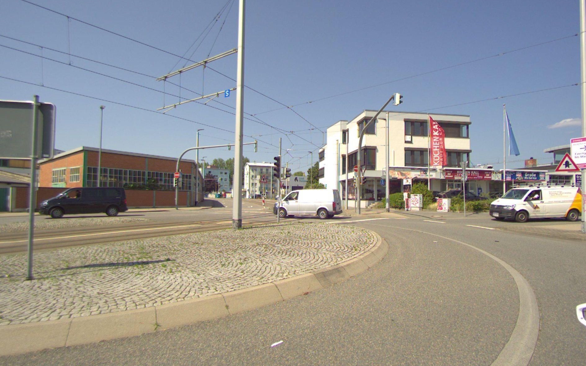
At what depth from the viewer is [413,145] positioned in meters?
37.7

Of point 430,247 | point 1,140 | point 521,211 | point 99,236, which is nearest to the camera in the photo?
point 1,140

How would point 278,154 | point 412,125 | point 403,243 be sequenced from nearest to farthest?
point 403,243 → point 278,154 → point 412,125

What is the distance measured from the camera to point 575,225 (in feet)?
47.7

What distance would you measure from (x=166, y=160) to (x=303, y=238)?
32.0 metres

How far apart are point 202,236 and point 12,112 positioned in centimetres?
582

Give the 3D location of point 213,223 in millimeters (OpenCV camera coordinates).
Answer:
(-4247, 2078, 16409)

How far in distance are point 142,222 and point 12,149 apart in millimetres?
12247

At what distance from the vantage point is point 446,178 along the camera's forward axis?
121 feet

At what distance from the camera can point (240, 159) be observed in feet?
40.0

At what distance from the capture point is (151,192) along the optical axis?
32.9 m

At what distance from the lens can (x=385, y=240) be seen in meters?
8.98

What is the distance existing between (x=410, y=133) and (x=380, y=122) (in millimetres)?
3994

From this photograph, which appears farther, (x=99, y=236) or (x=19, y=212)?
(x=19, y=212)

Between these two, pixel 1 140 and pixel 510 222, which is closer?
pixel 1 140

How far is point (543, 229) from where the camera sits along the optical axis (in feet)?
41.9

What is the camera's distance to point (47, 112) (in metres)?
4.85

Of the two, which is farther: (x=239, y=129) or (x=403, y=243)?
(x=239, y=129)

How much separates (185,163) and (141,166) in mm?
5692

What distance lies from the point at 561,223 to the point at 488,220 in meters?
3.17

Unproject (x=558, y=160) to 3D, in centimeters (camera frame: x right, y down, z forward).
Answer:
(1093, -89, 1250)

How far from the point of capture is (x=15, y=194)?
2399 centimetres

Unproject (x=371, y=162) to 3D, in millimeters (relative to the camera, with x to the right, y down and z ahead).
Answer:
(11567, -2932, 44724)
